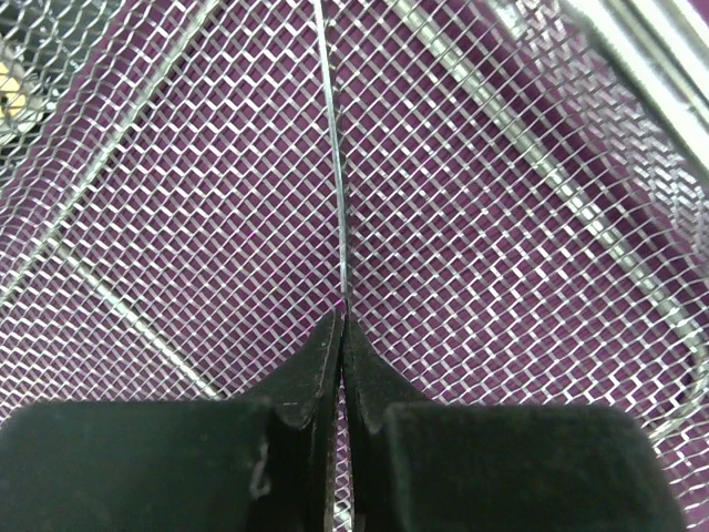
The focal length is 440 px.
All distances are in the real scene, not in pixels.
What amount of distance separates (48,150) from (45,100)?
0.018m

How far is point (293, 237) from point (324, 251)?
0.039ft

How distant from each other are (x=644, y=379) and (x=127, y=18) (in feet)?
0.680

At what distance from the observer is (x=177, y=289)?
0.168 metres

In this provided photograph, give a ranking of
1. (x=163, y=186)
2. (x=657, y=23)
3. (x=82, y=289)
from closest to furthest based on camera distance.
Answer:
(x=657, y=23)
(x=163, y=186)
(x=82, y=289)

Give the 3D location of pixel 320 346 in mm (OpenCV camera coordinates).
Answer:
(-7, 20, 110)

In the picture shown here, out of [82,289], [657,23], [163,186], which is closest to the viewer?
[657,23]

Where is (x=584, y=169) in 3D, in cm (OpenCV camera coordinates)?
(7.2, -3.0, 13.1)

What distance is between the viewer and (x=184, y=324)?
172 mm

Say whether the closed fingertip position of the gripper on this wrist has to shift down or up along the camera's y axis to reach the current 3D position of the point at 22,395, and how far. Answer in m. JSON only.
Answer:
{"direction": "down", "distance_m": 0.040}

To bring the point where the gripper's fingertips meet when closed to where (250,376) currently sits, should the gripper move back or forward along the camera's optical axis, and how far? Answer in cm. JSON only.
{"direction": "forward", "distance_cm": 2.6}

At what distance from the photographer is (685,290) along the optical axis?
0.450 ft

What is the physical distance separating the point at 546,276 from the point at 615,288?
2.3 cm

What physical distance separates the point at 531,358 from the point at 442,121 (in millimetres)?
88

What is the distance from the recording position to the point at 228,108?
14.4 centimetres

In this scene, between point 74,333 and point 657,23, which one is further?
point 74,333

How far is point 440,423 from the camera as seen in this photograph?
0.107 feet

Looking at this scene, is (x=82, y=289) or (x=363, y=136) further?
(x=82, y=289)

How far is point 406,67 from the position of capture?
5.12 inches

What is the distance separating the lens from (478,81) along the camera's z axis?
0.419 ft

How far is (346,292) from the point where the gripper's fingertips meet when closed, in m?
0.012

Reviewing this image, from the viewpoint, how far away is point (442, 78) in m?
0.129

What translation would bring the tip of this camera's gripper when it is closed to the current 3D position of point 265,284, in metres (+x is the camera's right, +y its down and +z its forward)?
(-0.028, -0.013, 0.012)

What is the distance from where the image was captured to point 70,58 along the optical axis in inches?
5.48

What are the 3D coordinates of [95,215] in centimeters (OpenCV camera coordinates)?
(-9.6, -2.0, 16.5)

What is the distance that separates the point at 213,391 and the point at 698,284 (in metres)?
0.179

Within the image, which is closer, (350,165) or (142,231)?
(350,165)
